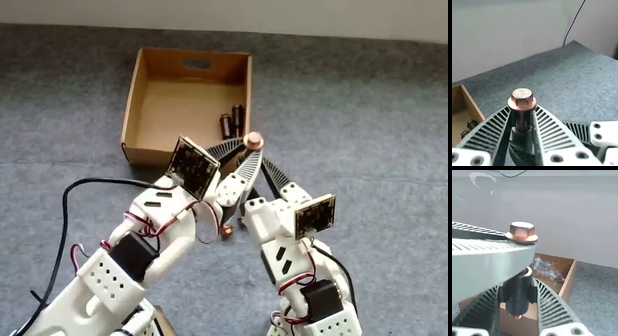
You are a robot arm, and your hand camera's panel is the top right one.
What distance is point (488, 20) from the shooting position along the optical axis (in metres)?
0.435

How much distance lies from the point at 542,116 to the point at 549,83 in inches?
14.75

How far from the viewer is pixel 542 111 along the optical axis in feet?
0.356

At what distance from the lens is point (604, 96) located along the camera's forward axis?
0.465 m

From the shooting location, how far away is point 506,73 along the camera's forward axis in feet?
1.621

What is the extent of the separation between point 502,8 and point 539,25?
0.172 metres

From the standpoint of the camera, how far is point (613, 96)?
46.9 centimetres

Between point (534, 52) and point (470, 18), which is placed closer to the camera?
point (470, 18)

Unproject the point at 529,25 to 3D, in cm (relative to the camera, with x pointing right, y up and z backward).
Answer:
(-1.9, 19.9, -54.4)

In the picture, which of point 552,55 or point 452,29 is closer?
point 452,29

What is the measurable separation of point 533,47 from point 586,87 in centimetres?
25.2

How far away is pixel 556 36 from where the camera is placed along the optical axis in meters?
0.665

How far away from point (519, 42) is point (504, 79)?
16.2 centimetres

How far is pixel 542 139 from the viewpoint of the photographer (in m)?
0.086

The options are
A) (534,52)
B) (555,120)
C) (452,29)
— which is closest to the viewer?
(555,120)

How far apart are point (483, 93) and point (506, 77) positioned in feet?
0.321

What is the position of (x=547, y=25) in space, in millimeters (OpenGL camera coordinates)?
(46, 219, -598)

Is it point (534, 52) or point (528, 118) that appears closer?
point (528, 118)

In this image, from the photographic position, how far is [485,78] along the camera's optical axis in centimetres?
46.1

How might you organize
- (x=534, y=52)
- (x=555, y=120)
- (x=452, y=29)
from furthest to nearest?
(x=534, y=52), (x=452, y=29), (x=555, y=120)

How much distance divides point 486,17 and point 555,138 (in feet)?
1.398

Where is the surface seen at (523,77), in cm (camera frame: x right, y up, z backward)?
(-3.7, 1.8, -49.0)

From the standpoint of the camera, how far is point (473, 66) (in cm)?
47.7
